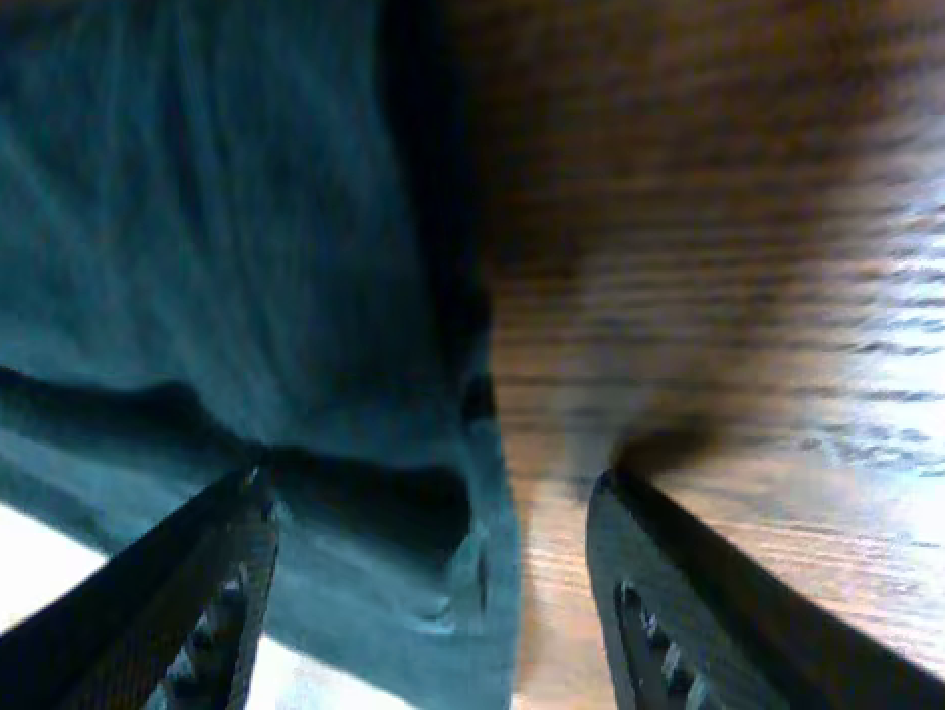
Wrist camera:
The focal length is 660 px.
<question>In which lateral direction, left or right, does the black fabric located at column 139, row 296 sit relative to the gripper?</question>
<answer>Left</answer>
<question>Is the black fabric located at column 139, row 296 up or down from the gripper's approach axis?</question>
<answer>Up</answer>
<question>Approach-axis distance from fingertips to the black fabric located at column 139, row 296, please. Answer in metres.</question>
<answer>0.019m</answer>
